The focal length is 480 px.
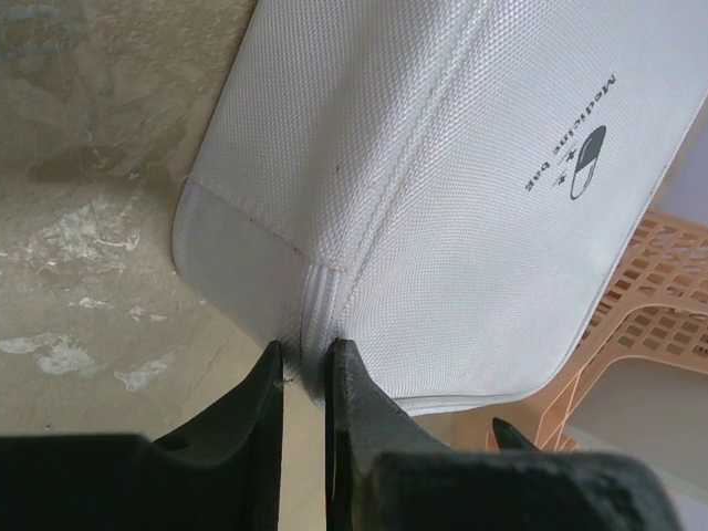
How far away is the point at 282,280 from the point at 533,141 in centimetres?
9.6

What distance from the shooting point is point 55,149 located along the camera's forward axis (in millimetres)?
145

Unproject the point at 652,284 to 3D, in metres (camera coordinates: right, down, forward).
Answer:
(0.299, 0.020, 0.481)

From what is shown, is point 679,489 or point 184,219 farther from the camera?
point 679,489

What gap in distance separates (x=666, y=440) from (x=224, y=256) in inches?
18.86

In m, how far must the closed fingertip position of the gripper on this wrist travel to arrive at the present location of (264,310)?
0.021

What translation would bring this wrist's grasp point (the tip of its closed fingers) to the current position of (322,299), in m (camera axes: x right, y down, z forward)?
(0.002, -0.017, -0.013)

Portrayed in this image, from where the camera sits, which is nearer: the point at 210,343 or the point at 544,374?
the point at 210,343

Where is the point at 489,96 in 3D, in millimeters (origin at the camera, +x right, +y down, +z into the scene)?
(39, -48, 138)

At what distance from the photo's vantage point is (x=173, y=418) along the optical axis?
0.743 feet

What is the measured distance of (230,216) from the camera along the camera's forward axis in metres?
0.160

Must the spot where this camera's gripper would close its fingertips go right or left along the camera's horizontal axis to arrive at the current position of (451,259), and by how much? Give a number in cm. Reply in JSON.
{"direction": "right", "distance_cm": 4.4}

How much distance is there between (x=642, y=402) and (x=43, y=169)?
54.7 centimetres

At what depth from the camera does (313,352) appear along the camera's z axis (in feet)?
0.456

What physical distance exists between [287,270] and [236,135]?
0.052m

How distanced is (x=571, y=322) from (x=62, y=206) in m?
0.243

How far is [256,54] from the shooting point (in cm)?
15.7

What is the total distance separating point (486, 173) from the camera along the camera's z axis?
0.153 metres

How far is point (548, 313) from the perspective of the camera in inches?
9.19

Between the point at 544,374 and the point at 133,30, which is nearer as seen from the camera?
the point at 133,30

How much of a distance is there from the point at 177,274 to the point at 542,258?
0.154m

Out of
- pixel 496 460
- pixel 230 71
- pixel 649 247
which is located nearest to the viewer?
pixel 496 460

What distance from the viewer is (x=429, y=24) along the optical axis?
0.394 feet

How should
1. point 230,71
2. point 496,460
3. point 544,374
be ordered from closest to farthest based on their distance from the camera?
point 496,460, point 230,71, point 544,374

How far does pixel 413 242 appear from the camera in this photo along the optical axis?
0.145 meters

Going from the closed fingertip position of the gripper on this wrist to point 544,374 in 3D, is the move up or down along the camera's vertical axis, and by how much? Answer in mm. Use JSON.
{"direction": "down", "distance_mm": 34}

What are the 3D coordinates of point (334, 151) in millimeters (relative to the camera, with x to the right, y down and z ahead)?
(-5, -31, 131)
